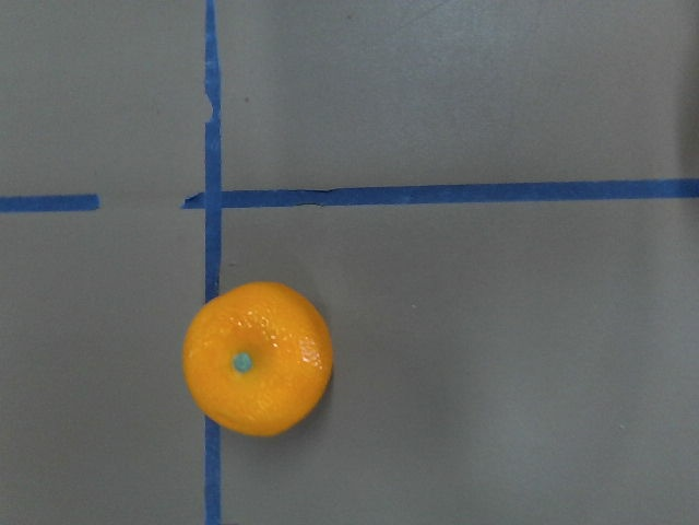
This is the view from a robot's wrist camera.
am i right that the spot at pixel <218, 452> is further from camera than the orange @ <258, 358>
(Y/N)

Y

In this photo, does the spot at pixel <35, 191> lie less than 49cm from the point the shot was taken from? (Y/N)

Y

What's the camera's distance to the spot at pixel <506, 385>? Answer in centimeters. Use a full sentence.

In this image, the depth of the spot at pixel <506, 385> is roughly 27.3cm.

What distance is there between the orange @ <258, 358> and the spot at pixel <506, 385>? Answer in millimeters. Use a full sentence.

The spot at pixel <506, 385> lies at a distance from the orange @ <258, 358> of about 135mm.

